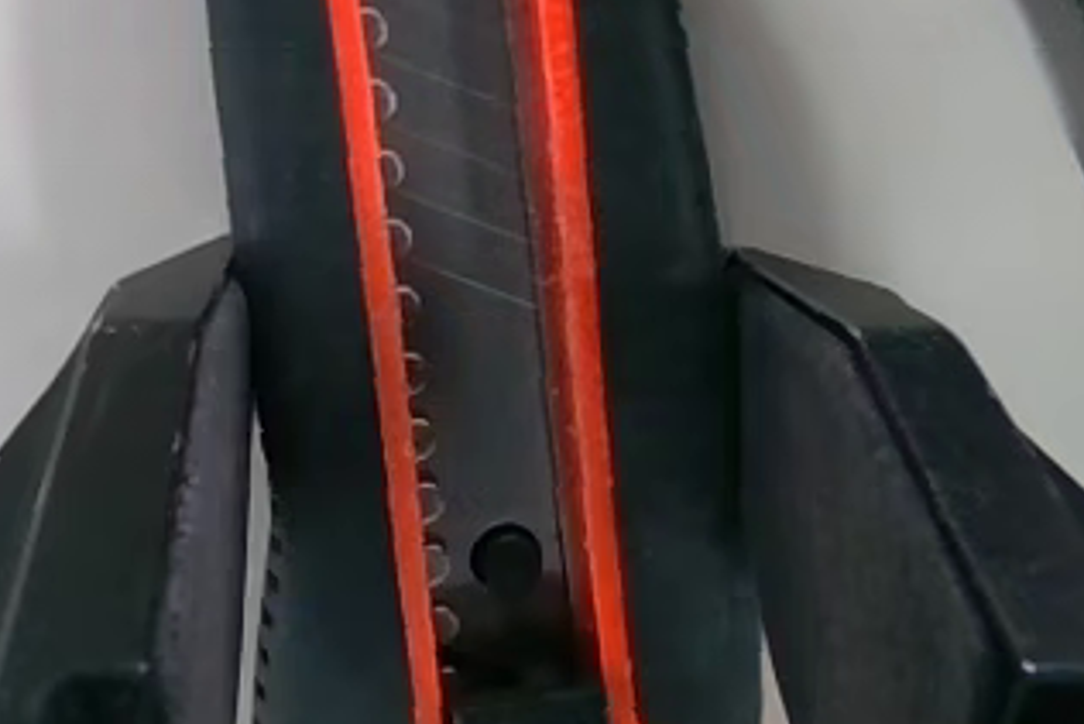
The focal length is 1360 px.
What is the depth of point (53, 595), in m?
0.065
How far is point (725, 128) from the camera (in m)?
0.098
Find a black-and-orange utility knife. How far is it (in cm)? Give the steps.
Location: (505, 633)
Edges: (232, 205), (704, 174)
Apparent size = sqrt((704 - 232)^2 + (205 - 174)^2) = 473 px
Actual size ≈ 3.2 cm
Distance from the camera = focal length * actual size / apparent size = 1360 * 3.2 / 473 = 9.2 cm
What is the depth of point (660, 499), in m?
0.093
